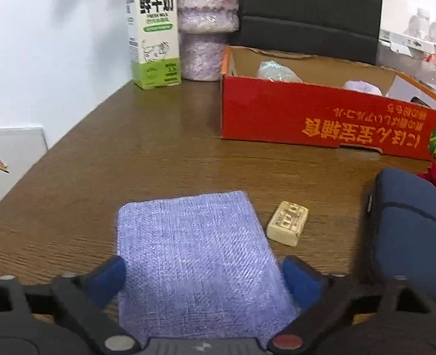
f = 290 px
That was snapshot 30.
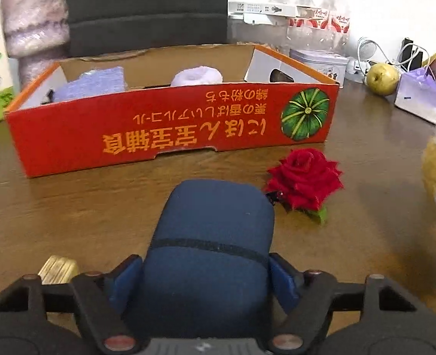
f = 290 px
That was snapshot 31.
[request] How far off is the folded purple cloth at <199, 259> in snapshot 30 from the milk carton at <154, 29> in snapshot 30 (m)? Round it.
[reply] ~0.41 m.
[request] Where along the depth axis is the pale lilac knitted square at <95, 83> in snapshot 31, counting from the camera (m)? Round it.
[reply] ~0.31 m.
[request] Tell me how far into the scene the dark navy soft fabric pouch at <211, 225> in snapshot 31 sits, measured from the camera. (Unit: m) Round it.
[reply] ~0.15 m.
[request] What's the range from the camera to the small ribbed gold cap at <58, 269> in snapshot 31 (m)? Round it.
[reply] ~0.14 m.
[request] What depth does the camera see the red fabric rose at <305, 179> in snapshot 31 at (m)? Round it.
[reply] ~0.20 m.
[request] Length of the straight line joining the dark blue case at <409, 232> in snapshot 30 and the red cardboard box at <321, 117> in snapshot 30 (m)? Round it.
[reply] ~0.16 m.
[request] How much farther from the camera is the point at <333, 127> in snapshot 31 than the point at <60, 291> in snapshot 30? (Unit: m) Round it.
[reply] 0.27 m.
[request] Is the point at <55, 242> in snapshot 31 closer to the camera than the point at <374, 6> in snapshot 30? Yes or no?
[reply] Yes.
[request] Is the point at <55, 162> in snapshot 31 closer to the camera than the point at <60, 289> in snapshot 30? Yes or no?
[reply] No.
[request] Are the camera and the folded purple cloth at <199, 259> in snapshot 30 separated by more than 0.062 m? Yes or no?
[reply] Yes.
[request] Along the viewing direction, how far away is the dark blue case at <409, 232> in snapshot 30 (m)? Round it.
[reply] ~0.15 m.
